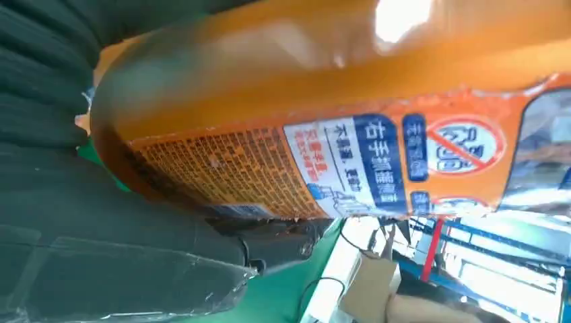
Of the two, the spot at (353, 225) and the spot at (525, 260), the farther is the spot at (525, 260).
From the lens, the spot at (319, 251) is about 692 mm away.
Between the spot at (319, 251) and the spot at (353, 225), the distance is 171 mm.
